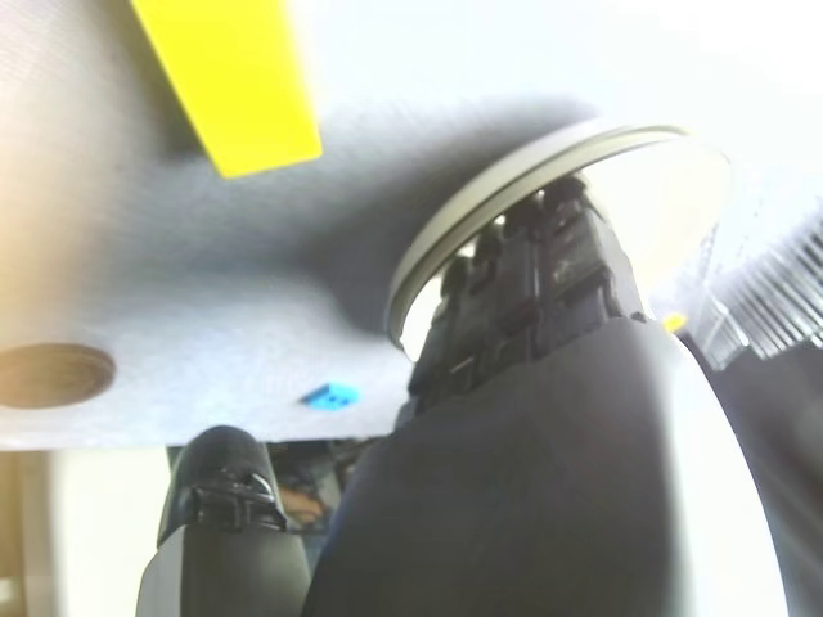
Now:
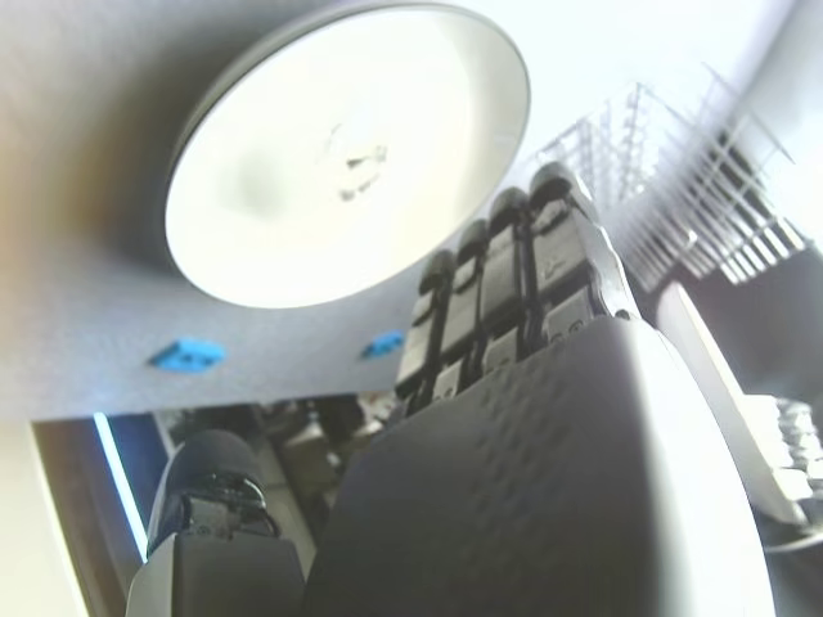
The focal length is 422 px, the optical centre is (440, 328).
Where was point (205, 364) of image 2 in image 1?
[342, 404]
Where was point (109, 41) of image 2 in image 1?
[379, 167]
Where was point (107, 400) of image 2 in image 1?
[257, 429]
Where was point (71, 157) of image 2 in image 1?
[319, 247]
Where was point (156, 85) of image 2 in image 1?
[397, 196]
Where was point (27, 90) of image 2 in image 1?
[311, 202]
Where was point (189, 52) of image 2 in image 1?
[429, 172]
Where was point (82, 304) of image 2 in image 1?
[277, 353]
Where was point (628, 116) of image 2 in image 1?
[759, 199]
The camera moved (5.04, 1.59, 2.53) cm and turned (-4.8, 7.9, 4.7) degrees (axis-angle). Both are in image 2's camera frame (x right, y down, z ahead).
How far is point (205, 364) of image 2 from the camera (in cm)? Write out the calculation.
Same point in image 1: (342, 404)
Lens distortion: small
Without the rotation = (342, 404) rotated by (4.8, -7.9, -4.7) degrees = (285, 381)
Shift in x = 285 - 205 = 80 px
Pixels from centre = 285 - 440 = -155 px
Depth = (focal length × move right - pixels from centre × move ahead) / shift = (422 × 5.04 - (-155) × 2.53) / 80 = (2126.88 - (-392.15)) / 80 = 2519.03 / 80 = 31.5 cm
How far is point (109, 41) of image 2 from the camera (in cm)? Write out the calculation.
Same point in image 1: (379, 167)
Lens distortion: small
Without the rotation = (379, 167) rotated by (4.8, -7.9, -4.7) degrees = (299, 127)
Shift in x = 299 - 109 = 190 px
Pixels from centre = 299 - 440 = -141 px
Depth = (focal length × move right - pixels from centre × move ahead) / shift = (422 × 5.04 - (-141) × 2.53) / 190 = (2126.88 - (-356.73)) / 190 = 2483.61 / 190 = 13.1 cm
